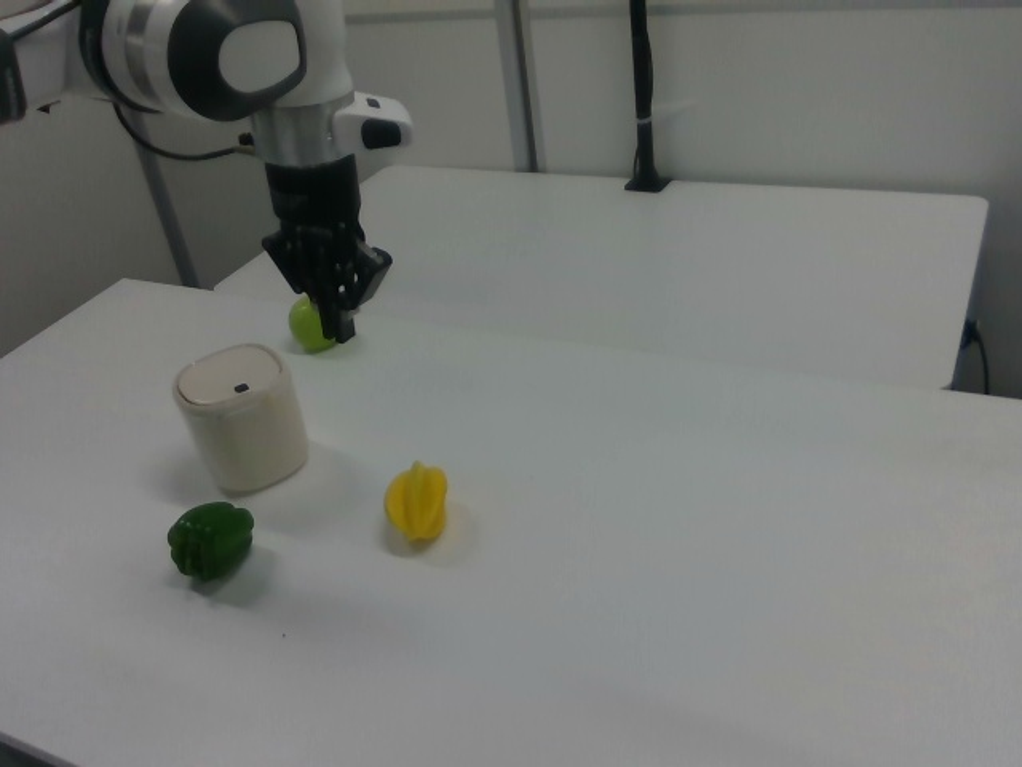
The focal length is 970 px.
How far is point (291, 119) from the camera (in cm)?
75.4
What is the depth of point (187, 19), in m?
0.645
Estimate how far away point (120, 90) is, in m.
0.703
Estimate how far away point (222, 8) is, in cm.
65.3
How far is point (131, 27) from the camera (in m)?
0.664
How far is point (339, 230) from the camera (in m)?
0.826
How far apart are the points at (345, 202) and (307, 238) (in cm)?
5.9
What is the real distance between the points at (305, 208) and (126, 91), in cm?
16.2
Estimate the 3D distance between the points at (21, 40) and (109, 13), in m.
0.061
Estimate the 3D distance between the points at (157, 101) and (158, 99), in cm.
0.5
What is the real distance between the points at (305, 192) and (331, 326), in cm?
15.2
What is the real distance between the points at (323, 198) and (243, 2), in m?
0.175
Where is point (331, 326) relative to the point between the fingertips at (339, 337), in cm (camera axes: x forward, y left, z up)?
-0.6, 0.6, 1.0
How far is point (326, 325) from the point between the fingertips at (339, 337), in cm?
1.9
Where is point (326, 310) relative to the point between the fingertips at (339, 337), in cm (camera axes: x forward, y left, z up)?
-1.8, 0.9, 2.4
